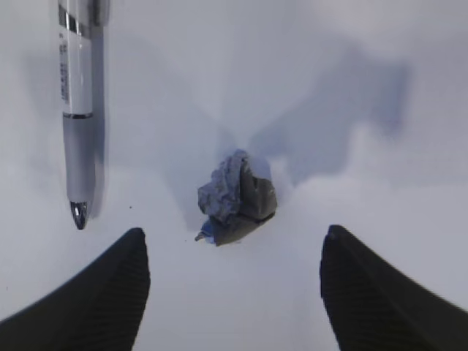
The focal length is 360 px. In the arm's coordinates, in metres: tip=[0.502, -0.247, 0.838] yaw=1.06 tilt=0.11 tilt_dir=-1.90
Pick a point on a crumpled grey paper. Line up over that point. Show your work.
Crumpled grey paper: pixel (235, 197)
Spot straight below the gripper: (236, 203)
Error right in the picture ≈ -0.001 m
Error up in the picture ≈ 0.000 m
Picture right, in the arm's axes = (cos(yaw), sin(yaw)) = (cos(1.06), sin(1.06)) = (0.489, 0.872)
Picture up, in the arm's axes = (-sin(yaw), cos(yaw)) = (-0.872, 0.489)
Move = error right × picture right + error up × picture up = -0.001 × (0.489, 0.872) + 0.000 × (-0.872, 0.489) = (0.000, -0.001) m
New position = tip + move = (0.502, -0.247) + (0.000, -0.001) = (0.502, -0.248) m
Distance to move = √(0.000² + (-0.001)²) = 0.001 m
Already lined up (within 0.02 m)? 0.001 < 0.02, so yes
